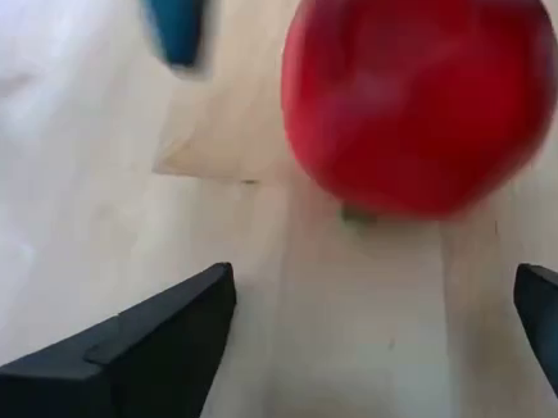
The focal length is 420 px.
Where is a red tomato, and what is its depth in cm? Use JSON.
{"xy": [420, 59], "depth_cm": 8.0}
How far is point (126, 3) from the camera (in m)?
0.16
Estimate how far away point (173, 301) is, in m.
0.08
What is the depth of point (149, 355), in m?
0.07
